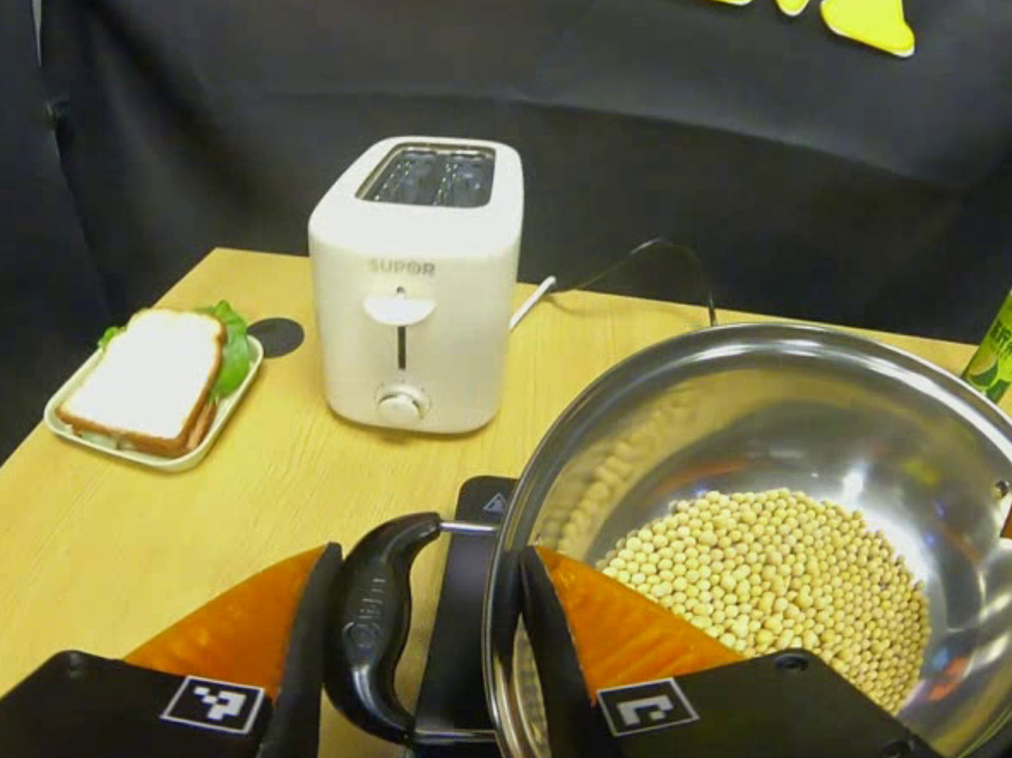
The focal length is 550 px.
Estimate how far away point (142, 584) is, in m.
0.226
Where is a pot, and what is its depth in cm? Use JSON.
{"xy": [747, 409], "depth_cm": 21.3}
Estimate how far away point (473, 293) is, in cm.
26.9
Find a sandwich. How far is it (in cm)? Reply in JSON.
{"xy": [146, 401], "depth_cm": 29.7}
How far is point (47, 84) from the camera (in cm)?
46.6
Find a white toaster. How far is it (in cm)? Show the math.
Pixel: (420, 213)
Opposite edges: (313, 274), (512, 291)
Apparent size = √((512 − 313)² + (291 − 274)²) = 200 px
True size ≈ 10.1 cm
Distance = focal length × true size / apparent size = 550 × 10.1 / 200 = 27.8 cm
